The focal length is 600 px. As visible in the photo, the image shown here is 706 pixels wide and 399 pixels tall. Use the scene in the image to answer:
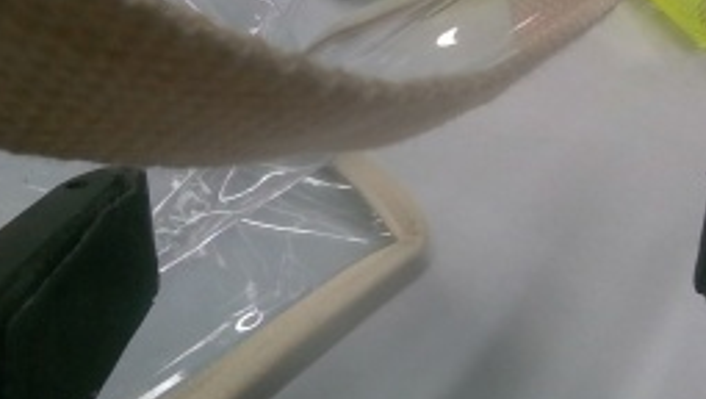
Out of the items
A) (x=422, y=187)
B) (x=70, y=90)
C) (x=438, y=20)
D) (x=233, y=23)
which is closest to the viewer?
(x=70, y=90)

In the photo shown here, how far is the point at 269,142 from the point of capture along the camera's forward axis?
54 mm

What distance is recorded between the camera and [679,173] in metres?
0.223

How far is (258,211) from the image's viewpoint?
0.182 meters

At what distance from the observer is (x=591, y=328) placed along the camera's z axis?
176 mm

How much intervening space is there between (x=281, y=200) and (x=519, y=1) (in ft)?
0.304

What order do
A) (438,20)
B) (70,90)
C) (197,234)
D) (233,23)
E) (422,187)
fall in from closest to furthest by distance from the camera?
(70,90), (438,20), (197,234), (422,187), (233,23)

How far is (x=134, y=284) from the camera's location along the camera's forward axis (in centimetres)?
8.5

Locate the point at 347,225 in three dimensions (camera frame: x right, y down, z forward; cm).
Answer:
(-0.2, 0.8, 18.2)

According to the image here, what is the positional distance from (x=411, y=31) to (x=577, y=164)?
0.099 m

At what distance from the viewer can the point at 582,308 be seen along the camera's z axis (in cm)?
18.0

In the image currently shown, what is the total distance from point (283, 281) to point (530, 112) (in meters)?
0.124

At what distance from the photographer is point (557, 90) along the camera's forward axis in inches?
9.70

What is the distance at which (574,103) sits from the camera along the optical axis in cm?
24.1

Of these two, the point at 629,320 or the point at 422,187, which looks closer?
the point at 629,320

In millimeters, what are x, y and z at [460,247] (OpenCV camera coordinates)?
(34, 15, 188)

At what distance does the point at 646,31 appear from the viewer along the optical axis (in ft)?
0.935

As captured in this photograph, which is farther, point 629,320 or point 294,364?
point 629,320

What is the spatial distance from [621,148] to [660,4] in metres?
0.112

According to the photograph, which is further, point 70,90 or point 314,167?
point 314,167

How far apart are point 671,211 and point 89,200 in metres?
0.197

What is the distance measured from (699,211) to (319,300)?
5.65 inches

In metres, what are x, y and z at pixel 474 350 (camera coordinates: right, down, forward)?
(0.033, 0.041, 0.167)
